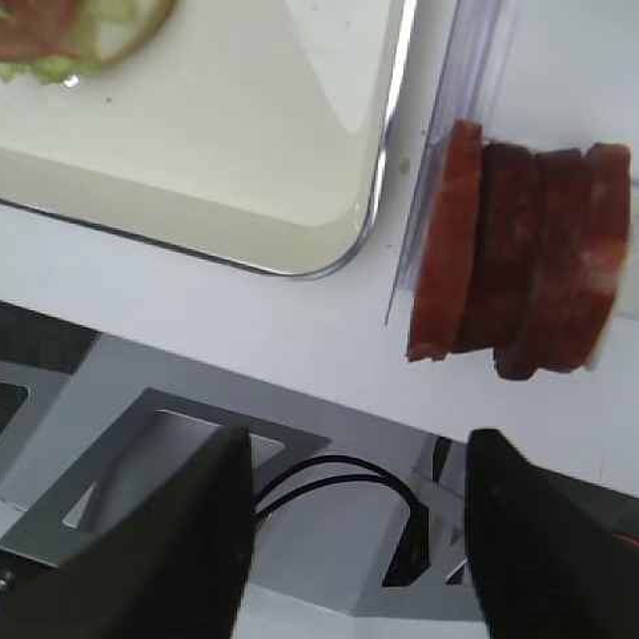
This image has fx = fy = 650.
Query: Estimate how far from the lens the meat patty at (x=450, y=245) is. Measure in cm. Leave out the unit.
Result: 15.3
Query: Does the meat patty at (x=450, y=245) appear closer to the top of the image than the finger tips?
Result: yes
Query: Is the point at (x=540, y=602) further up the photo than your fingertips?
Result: no
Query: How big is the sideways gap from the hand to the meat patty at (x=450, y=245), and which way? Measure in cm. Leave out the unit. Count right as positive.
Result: +2.2
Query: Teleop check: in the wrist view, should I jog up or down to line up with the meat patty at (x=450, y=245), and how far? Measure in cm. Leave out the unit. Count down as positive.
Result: -3.0
